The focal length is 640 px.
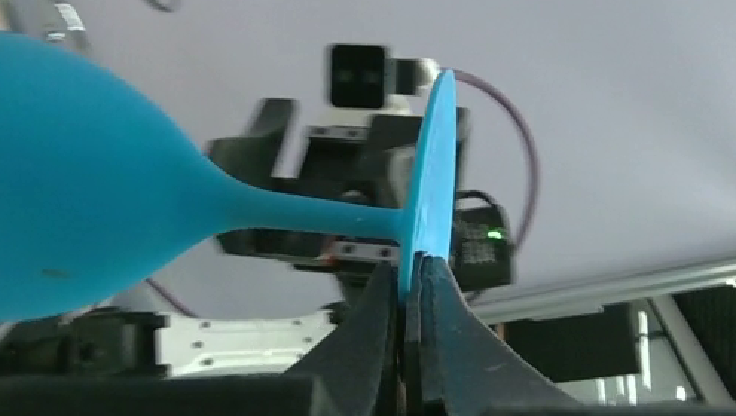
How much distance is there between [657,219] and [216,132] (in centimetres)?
60.5

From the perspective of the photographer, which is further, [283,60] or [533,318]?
[533,318]

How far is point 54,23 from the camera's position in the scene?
77.4 cm

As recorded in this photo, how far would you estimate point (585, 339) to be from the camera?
104.9 centimetres

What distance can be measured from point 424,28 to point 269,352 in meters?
0.407

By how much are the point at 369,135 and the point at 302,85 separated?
442 mm

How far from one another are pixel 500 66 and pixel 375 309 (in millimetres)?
709

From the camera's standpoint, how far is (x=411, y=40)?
2.504 feet

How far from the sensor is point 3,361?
616 mm

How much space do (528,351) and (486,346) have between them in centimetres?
102.6

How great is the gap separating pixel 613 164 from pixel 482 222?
0.476 metres

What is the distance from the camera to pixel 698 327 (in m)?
4.464

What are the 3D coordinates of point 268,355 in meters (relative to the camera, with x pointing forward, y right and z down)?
(0.650, -0.097, 0.146)

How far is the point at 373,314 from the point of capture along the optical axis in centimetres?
10.6

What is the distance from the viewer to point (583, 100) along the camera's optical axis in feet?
2.570

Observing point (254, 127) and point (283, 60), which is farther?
point (283, 60)

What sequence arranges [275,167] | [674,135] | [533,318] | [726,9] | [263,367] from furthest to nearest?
[533,318] > [674,135] > [726,9] > [263,367] > [275,167]

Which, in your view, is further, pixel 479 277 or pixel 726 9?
pixel 726 9

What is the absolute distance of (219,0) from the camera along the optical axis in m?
0.759

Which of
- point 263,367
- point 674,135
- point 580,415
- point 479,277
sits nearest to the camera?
point 580,415

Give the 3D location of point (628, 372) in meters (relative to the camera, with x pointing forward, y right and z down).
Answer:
(1.040, 0.431, 0.272)

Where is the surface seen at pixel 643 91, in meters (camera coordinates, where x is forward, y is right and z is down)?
(0.773, 0.343, -0.145)

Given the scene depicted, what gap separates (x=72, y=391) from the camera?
3.5 centimetres
